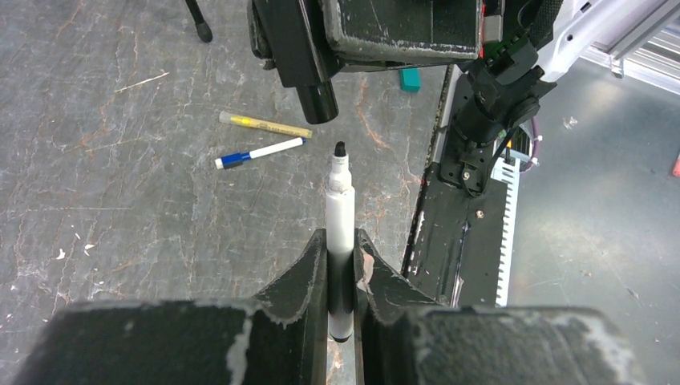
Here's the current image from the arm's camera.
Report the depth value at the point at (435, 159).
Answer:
about 18.9 in
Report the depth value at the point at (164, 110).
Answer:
about 17.2 in
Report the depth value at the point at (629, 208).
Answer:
about 20.0 in
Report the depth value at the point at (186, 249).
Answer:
about 14.8 in
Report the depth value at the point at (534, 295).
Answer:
about 16.8 in
